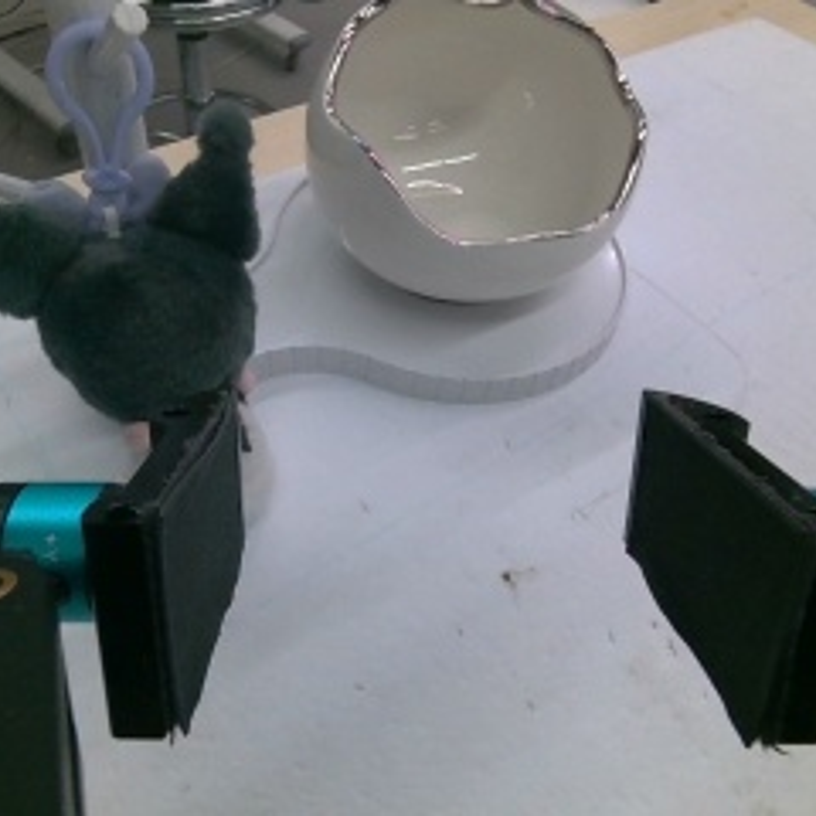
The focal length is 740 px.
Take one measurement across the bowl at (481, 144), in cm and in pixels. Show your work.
Real span ≈ 12.9 cm
Edge pixels: (307, 151), (644, 151)
Apparent span = 644 - 307 = 337 px
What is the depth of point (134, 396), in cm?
21.1
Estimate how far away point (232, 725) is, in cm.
22.1
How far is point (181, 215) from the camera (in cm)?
21.2
